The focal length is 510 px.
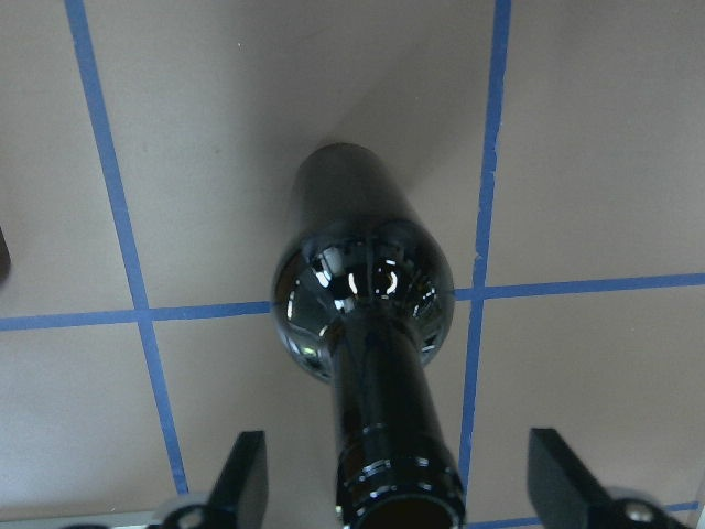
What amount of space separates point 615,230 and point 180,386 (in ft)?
1.111

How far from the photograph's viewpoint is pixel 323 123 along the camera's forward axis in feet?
1.039

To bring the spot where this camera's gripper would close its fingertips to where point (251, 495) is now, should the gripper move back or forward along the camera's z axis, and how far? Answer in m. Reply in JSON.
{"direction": "back", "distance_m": 0.031}

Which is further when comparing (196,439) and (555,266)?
(196,439)

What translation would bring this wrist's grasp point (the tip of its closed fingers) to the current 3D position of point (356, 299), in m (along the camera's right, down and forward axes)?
(-0.012, -0.047, 0.009)

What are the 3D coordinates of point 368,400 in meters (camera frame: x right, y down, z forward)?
(0.003, 0.033, 0.127)

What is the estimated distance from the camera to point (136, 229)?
336 mm

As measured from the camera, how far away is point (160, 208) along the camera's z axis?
1.087 feet

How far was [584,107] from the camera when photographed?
0.324 m

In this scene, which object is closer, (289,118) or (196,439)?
(289,118)

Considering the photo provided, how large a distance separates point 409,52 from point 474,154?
7.6cm

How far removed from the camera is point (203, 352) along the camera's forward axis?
37.8cm

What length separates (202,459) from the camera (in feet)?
1.378

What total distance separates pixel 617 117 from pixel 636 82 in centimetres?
2.3

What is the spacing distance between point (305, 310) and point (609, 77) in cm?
26.2

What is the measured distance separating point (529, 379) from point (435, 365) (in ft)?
0.259

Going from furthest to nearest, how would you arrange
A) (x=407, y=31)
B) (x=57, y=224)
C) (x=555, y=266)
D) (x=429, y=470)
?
(x=555, y=266), (x=57, y=224), (x=407, y=31), (x=429, y=470)

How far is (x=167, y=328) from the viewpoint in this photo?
0.368 m

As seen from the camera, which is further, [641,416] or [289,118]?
[641,416]

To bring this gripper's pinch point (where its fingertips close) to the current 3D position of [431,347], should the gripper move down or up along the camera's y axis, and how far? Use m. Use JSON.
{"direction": "up", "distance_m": 0.028}

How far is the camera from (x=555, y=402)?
421 mm

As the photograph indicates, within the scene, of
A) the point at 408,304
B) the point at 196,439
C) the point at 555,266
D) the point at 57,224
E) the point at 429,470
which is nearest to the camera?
the point at 429,470

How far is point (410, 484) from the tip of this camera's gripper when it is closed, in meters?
0.060

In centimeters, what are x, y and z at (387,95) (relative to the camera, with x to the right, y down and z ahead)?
(1.9, -10.5, 31.3)

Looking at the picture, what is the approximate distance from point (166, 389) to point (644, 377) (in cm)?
38.1

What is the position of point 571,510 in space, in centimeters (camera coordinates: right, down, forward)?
(5.0, 5.7, 11.8)

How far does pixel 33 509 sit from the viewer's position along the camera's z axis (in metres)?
0.429
